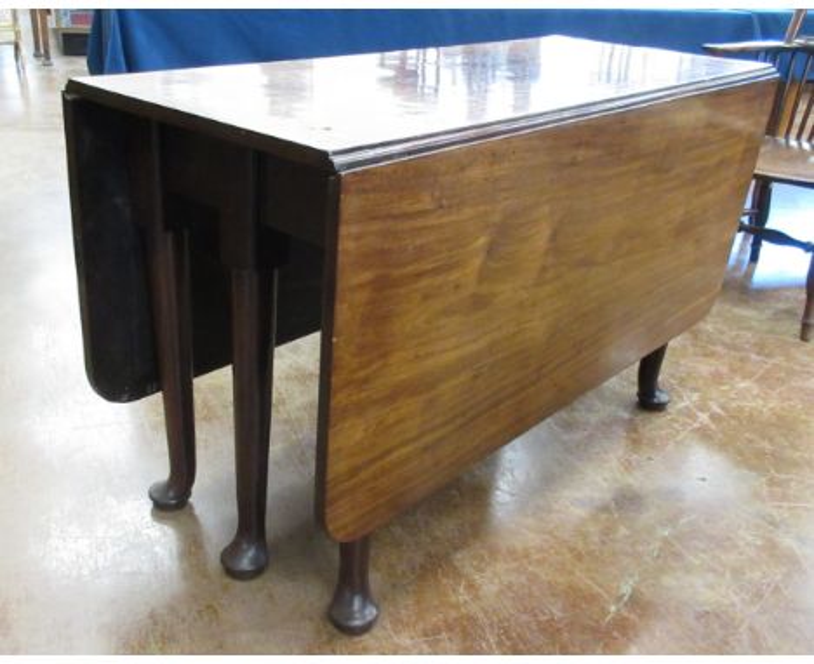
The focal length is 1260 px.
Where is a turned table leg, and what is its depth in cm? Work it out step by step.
Pixel: (169, 318)
Opposite edges: (152, 124), (183, 503)
Apparent span = sqrt((183 - 152)^2 + (503 - 124)^2) = 380 px
Actual span ≈ 66.0 cm
Distance from the camera = focal length * actual span / apparent span = 1260 * 66.0 / 380 = 218.8 cm
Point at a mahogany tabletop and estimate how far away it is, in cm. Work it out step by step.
Pixel: (413, 92)
Opposite edges: (68, 87), (773, 72)
Apparent span = sqrt((773 - 68)^2 + (87 - 72)^2) = 705 px
Actual span ≈ 113.7 cm
Distance from the camera = focal length * actual span / apparent span = 1260 * 113.7 / 705 = 203.2 cm
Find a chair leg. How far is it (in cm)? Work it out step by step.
Pixel: (760, 214)
Opposite edges: (753, 261), (764, 181)
Apparent span = sqrt((764 - 753)^2 + (261 - 181)^2) = 81 px
Actual span ≈ 25.4 cm
Distance from the camera = focal length * actual span / apparent span = 1260 * 25.4 / 81 = 395.1 cm
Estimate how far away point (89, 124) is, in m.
2.009
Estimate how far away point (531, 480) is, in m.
2.612
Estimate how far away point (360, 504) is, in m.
1.959
